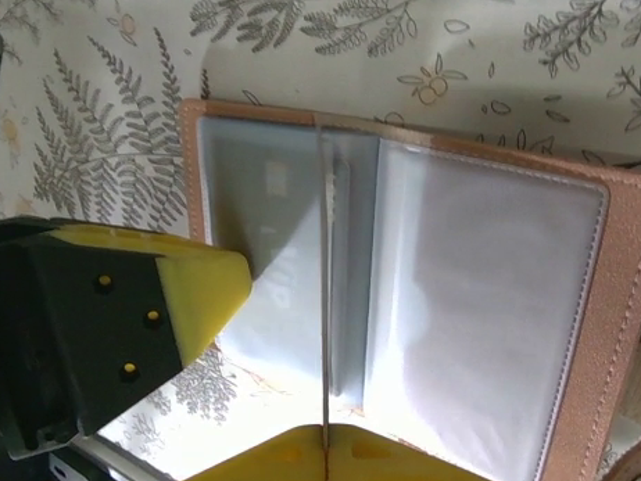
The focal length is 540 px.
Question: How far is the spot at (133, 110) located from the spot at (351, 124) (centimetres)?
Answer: 10.8

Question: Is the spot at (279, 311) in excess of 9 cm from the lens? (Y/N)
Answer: Y

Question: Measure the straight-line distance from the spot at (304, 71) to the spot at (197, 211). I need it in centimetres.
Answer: 7.1

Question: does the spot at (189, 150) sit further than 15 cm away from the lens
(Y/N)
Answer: Y

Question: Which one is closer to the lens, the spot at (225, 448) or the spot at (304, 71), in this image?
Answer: spot at (304, 71)

